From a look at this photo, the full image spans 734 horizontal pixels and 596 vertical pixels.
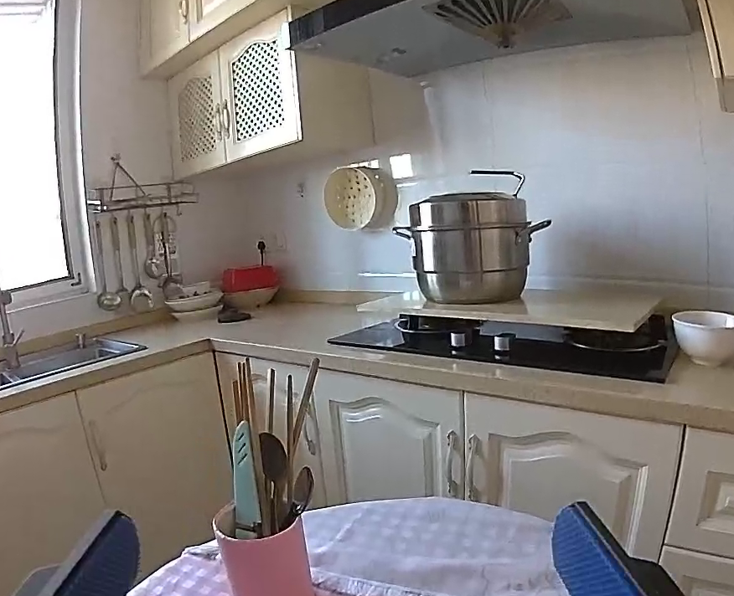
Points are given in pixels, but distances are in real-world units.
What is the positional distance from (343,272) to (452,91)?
2.462ft

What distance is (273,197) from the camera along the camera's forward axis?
6.702 feet

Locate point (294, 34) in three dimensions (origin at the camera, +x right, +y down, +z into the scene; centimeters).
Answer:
(-16.9, -65.2, 114.6)

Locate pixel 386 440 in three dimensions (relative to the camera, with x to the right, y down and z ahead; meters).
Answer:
(0.043, 0.301, 1.067)

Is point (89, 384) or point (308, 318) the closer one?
point (89, 384)

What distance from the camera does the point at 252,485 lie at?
45.0 cm

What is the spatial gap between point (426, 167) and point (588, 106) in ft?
1.781

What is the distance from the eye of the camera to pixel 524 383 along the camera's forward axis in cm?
83.2

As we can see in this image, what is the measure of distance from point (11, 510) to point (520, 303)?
1.304 metres

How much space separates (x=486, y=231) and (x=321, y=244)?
92.5 centimetres

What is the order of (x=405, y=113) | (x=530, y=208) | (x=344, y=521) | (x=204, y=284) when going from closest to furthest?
(x=344, y=521)
(x=530, y=208)
(x=405, y=113)
(x=204, y=284)

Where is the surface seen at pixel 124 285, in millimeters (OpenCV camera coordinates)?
(-900, -68, 1786)

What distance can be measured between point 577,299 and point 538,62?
0.668 meters

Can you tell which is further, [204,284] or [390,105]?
[204,284]

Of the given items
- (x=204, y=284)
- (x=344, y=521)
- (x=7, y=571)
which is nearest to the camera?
(x=344, y=521)

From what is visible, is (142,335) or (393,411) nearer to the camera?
(393,411)

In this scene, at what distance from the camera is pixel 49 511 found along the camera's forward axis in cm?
103.7

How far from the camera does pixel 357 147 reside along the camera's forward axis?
5.505ft

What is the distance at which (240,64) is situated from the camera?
158.3 centimetres

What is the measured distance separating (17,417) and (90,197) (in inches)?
37.66

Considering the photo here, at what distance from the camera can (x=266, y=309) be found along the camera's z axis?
1906mm

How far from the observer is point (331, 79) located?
1518 millimetres

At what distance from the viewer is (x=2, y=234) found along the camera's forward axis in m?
1.516
